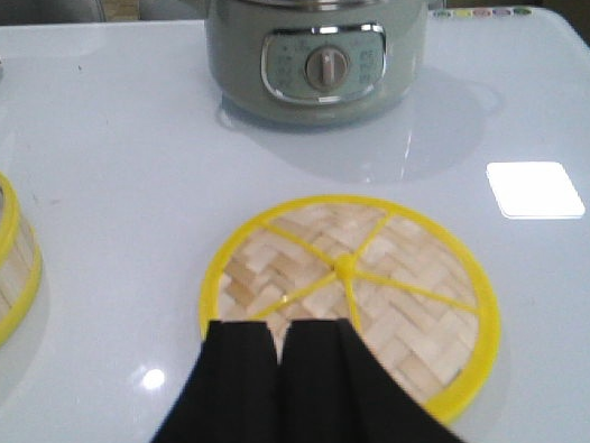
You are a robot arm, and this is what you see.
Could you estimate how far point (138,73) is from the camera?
It's 70.4cm away.
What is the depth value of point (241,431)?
Around 8.3cm.
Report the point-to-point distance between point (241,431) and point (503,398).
Estimated: 34.0cm.
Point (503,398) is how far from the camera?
Roughly 37.7cm.
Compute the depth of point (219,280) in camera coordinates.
I'd estimate 42.4cm.
